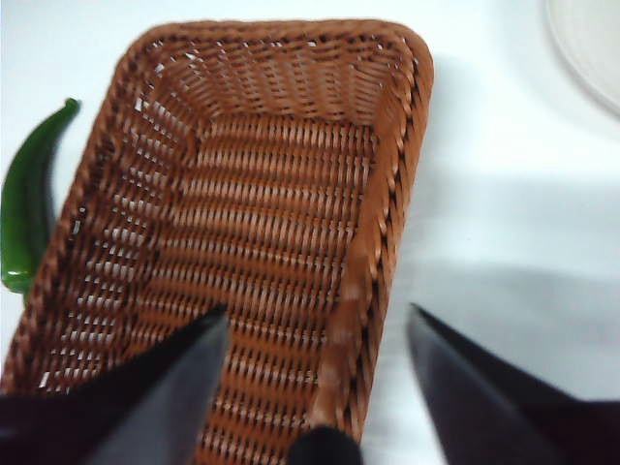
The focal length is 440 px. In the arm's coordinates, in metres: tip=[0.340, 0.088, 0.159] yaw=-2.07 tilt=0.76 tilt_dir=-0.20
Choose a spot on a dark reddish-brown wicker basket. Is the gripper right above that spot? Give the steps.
Dark reddish-brown wicker basket: pixel (282, 214)
Going straight down, the gripper lands at: (359, 353)
Offset right in the picture ≈ -0.055 m
Offset up in the picture ≈ 0.088 m
Picture right, in the arm's axes = (cos(yaw), sin(yaw)) = (cos(-2.07), sin(-2.07)) = (-0.479, -0.878)
Picture up, in the arm's axes = (-sin(yaw), cos(yaw)) = (0.878, -0.479)
Move = offset right × picture right + offset up × picture up = -0.055 × (-0.479, -0.878) + 0.088 × (0.878, -0.479) = (0.104, 0.006) m
Goal = tip + move = (0.340, 0.088) + (0.104, 0.006) = (0.444, 0.094) m
Length of the move = √(0.104² + 0.006²) = 0.104 m
Lined up (within 0.02 m)? 0.104 ≥ 0.02, so no
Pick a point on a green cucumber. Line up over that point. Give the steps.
Green cucumber: pixel (24, 214)
Going straight down, the gripper lands at: (359, 353)
Offset right in the picture ≈ -0.238 m
Offset up in the picture ≈ 0.098 m
Picture right, in the arm's axes = (cos(yaw), sin(yaw)) = (cos(-2.07), sin(-2.07)) = (-0.479, -0.878)
Picture up, in the arm's axes = (-sin(yaw), cos(yaw)) = (0.878, -0.479)
Move = offset right × picture right + offset up × picture up = -0.238 × (-0.479, -0.878) + 0.098 × (0.878, -0.479) = (0.200, 0.162) m
Goal = tip + move = (0.340, 0.088) + (0.200, 0.162) = (0.540, 0.250) m
Length of the move = √(0.200² + 0.162²) = 0.257 m
Lined up to begin with (within 0.02 m)? 0.257 ≥ 0.02, so no
